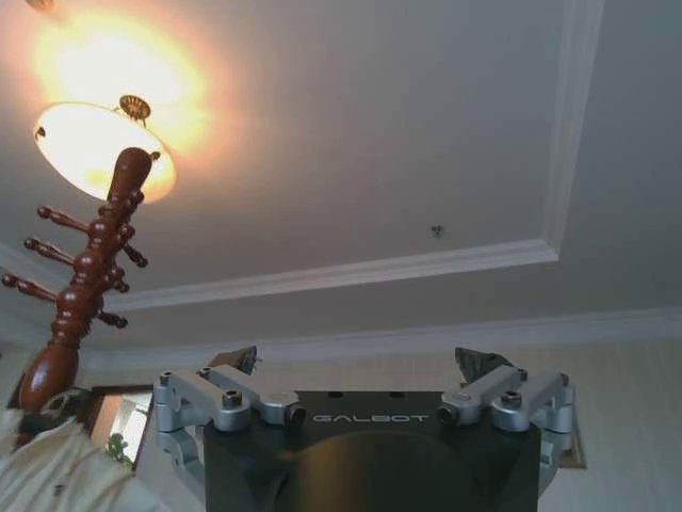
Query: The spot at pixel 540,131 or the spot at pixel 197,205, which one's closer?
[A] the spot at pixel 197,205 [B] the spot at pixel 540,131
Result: [B] the spot at pixel 540,131
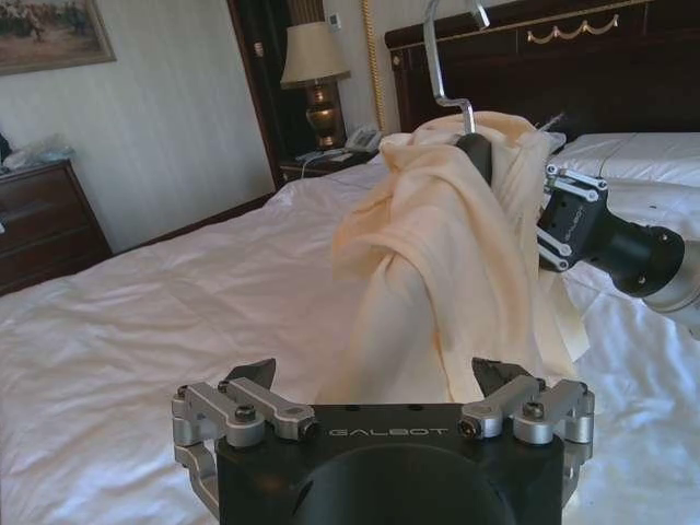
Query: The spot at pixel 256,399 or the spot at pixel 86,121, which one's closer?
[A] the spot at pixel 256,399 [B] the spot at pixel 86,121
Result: [A] the spot at pixel 256,399
